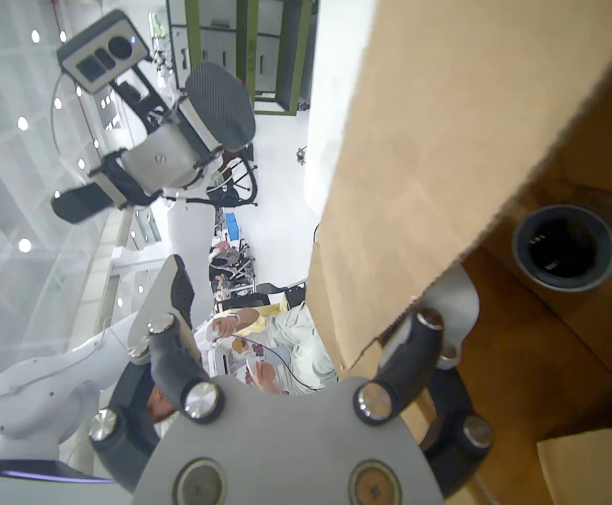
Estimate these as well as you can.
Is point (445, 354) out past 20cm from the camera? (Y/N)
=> N
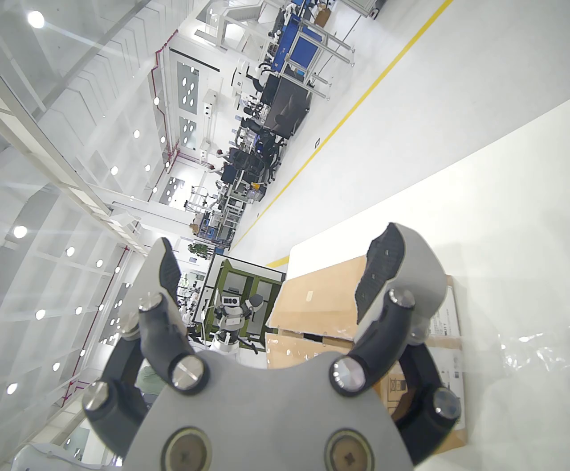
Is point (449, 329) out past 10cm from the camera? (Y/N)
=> Y
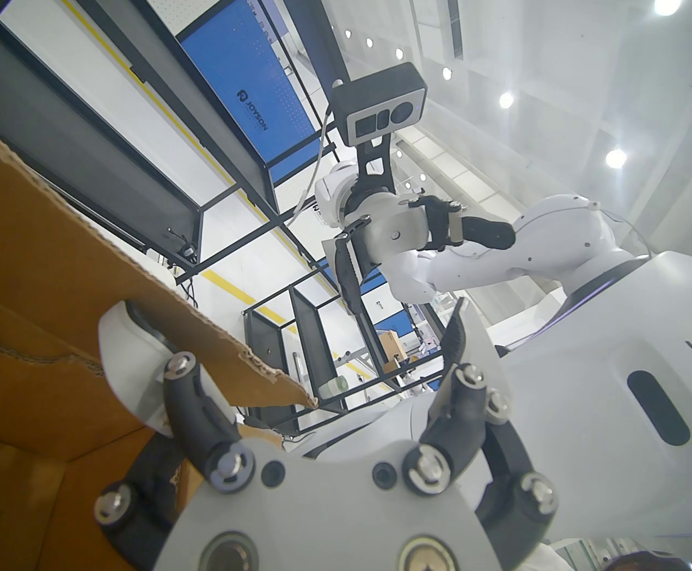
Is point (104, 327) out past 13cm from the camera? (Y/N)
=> N
